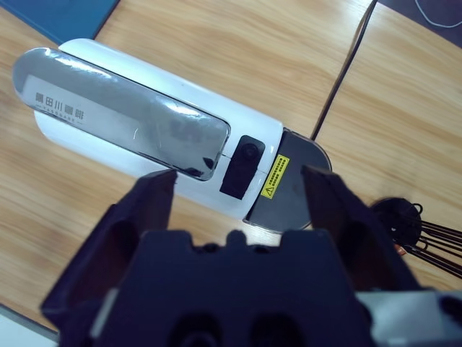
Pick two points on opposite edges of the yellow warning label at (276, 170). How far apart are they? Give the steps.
Physical span ≈ 4.5 cm
Edge pixels: (265, 196), (284, 156)
Span in the image = sqrt((284 - 265)^2 + (196 - 156)^2) = 44 px
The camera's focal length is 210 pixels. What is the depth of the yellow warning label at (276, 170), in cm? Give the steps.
Distance = focal length * physical span / span in the image = 210 * 4.5 / 44 = 21.5 cm
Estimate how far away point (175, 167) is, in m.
0.17
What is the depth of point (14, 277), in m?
0.39
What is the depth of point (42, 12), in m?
0.36
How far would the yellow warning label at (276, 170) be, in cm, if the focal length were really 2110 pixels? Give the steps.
Distance = focal length * physical span / span in the image = 2110 * 4.5 / 44 = 215.8 cm
